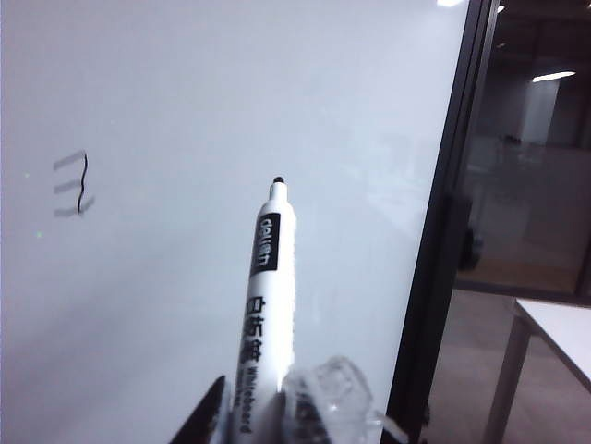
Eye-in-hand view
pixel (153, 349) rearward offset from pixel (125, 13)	7.7 cm
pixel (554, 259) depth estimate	225.3 cm
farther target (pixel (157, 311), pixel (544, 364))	pixel (544, 364)
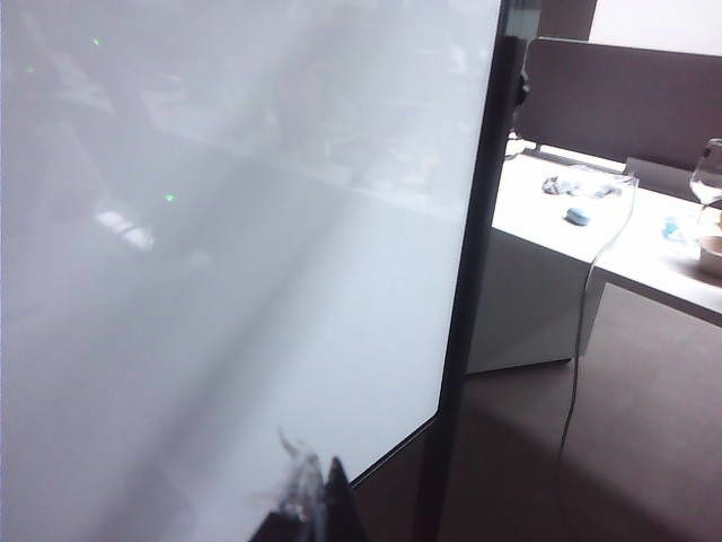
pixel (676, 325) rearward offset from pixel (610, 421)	53.2 cm
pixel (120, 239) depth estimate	29.5 cm
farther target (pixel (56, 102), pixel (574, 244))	pixel (574, 244)
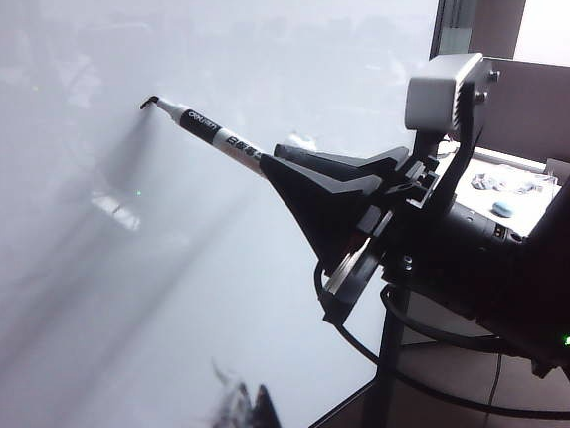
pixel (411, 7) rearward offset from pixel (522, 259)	25.5 cm
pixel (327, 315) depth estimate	20.8 cm
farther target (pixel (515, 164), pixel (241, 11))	pixel (515, 164)
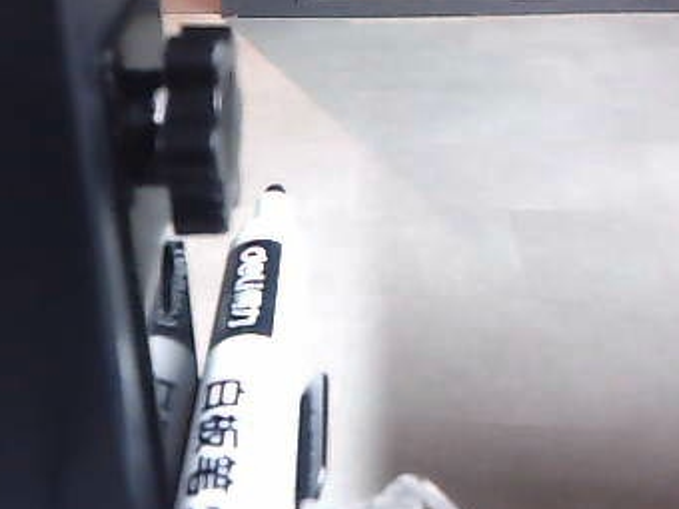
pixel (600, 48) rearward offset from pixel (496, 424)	114.9 cm
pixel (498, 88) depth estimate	220.5 cm
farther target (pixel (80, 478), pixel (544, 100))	pixel (544, 100)
